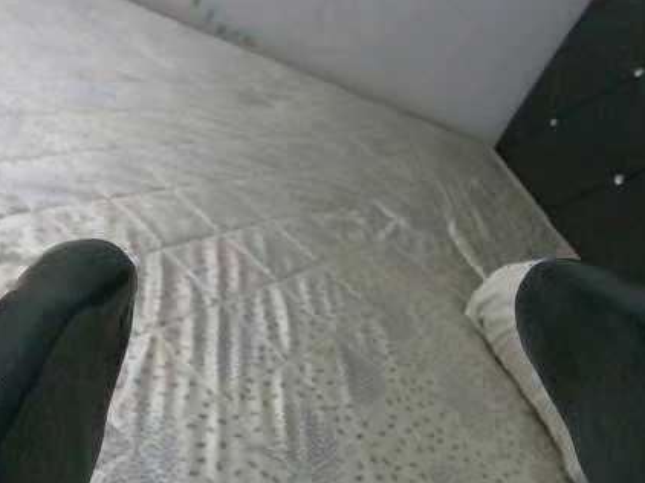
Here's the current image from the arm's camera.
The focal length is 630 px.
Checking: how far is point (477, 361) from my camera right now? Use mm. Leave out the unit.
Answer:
793
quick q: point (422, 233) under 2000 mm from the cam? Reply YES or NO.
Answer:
YES
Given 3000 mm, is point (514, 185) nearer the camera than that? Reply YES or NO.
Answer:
YES
